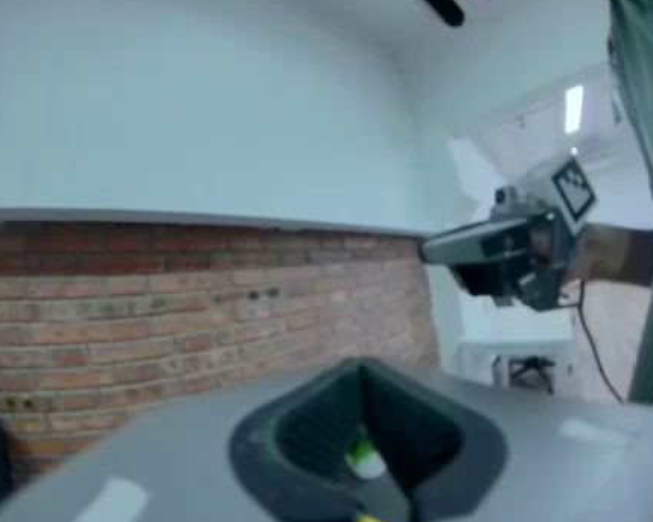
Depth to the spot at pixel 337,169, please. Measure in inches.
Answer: The camera is 34 in from the spot at pixel 337,169.
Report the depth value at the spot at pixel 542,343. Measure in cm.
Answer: The depth is 75 cm.
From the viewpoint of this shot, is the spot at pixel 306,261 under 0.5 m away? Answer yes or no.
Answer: no
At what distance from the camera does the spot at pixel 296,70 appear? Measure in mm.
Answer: Roughly 807 mm.
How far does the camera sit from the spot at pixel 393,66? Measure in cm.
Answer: 139 cm, roughly.
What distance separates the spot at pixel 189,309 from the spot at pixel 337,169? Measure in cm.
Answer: Around 70 cm, point to point.
